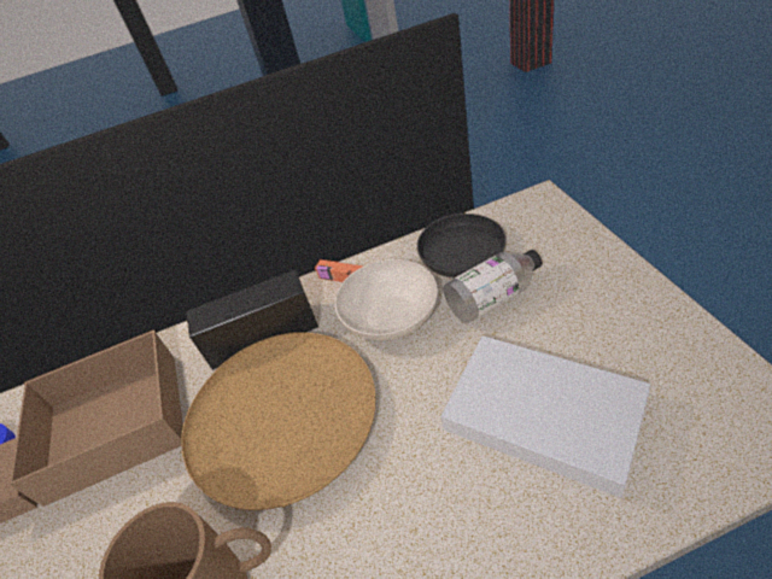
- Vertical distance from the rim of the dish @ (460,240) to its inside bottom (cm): 1.9 cm
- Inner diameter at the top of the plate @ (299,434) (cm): 25.2 cm
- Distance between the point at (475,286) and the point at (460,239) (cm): 18.1 cm
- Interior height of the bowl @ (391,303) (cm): 4.1 cm
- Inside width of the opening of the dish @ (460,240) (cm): 13.7 cm
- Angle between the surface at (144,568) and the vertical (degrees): 2 deg
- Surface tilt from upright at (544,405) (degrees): 90 deg
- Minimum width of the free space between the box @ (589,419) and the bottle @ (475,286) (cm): 3.6 cm
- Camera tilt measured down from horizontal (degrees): 44 deg
